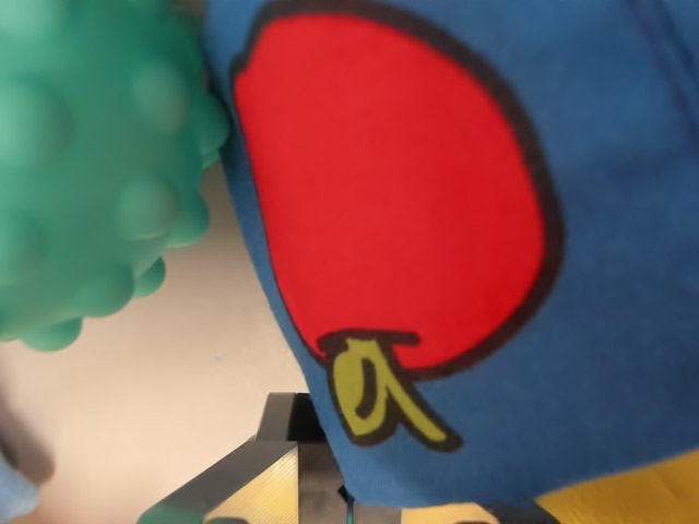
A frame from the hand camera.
point (x=154, y=146) range from camera:
7 cm.
point (x=24, y=167) depth:
6 cm.
depth at point (x=209, y=396):
13 cm.
